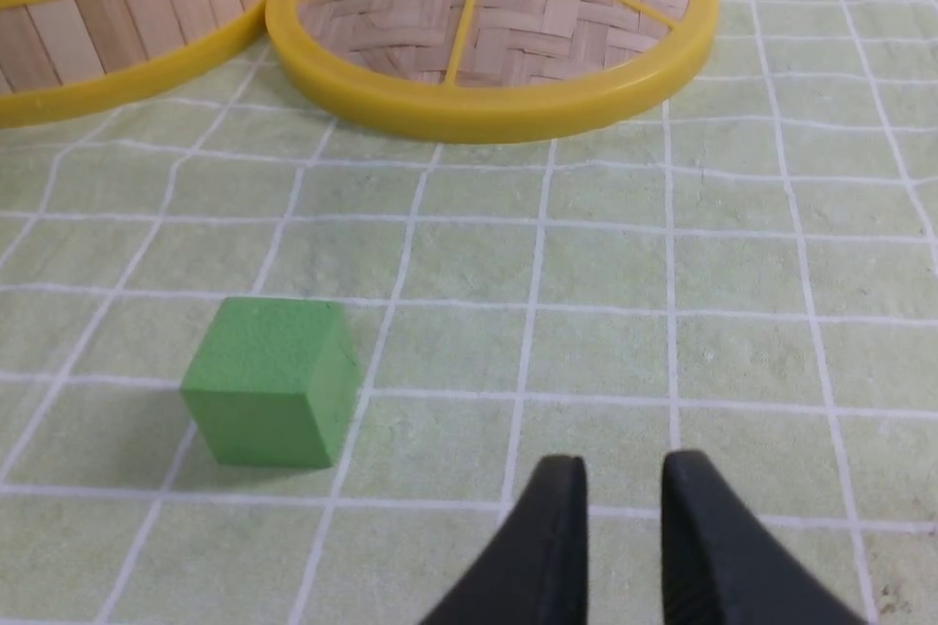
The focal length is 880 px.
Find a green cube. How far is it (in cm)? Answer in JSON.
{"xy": [271, 380], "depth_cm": 23.3}
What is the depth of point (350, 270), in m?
0.31
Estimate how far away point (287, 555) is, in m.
0.23
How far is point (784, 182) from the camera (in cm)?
35.0
